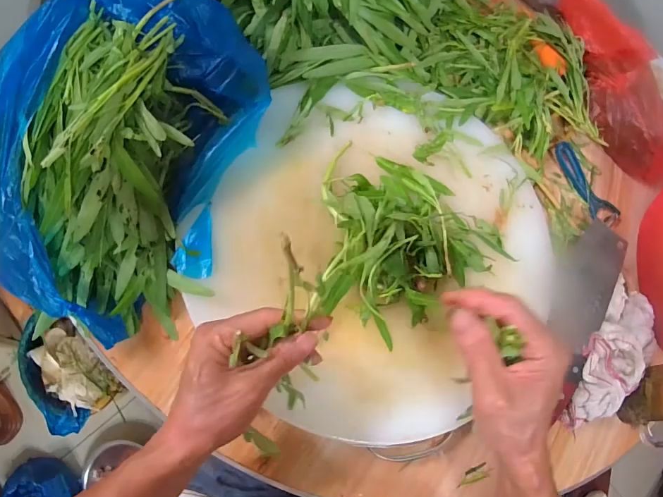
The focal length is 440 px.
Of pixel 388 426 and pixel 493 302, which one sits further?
pixel 388 426

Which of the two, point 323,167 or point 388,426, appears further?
point 323,167

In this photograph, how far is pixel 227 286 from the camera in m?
0.400

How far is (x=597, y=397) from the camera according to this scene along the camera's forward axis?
0.425 m

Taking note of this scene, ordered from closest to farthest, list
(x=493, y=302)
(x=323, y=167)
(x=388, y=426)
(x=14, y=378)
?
(x=493, y=302), (x=388, y=426), (x=323, y=167), (x=14, y=378)

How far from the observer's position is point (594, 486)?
713mm

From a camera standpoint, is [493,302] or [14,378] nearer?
[493,302]

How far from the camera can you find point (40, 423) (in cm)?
95.5

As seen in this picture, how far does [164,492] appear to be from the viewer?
29.2cm

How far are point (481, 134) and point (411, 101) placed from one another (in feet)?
0.326

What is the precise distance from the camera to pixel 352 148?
48.1cm

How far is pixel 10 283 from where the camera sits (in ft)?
1.029

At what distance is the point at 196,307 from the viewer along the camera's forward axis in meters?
0.394

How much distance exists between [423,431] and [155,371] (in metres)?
0.273

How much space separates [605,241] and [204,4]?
56.6 cm

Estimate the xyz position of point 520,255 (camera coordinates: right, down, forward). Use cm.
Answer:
(21.9, 0.9, 46.9)

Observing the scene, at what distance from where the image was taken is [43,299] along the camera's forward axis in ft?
1.059

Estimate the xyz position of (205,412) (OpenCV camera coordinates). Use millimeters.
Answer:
(-84, 113, 275)

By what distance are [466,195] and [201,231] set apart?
0.299 m

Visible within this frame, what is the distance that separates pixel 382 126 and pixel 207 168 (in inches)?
8.33

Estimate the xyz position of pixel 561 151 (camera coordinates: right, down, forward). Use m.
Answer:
(0.335, -0.136, 0.555)

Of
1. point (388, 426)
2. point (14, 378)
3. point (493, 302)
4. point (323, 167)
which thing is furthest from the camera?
point (14, 378)

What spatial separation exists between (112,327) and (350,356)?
9.23 inches
